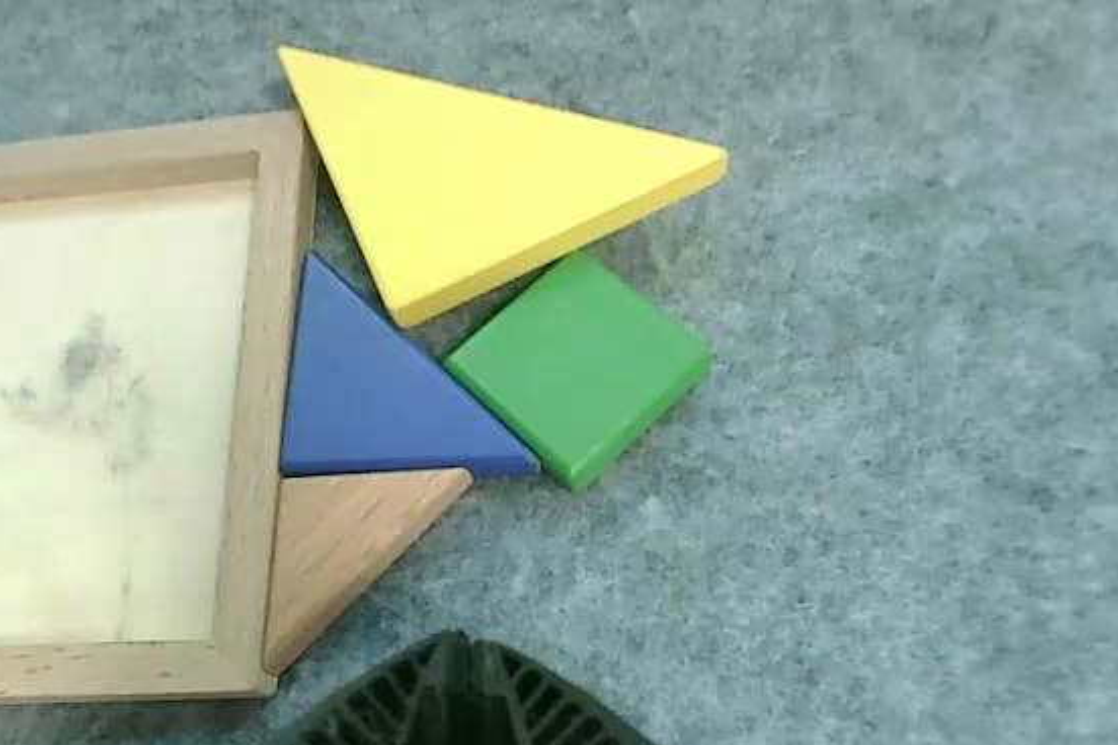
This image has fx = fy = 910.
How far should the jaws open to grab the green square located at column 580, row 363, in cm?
Looks like 3.4cm.
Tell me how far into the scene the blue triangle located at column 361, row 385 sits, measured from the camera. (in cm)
It's about 16.8cm away.
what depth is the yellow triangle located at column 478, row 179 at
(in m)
Approximately 0.171m.
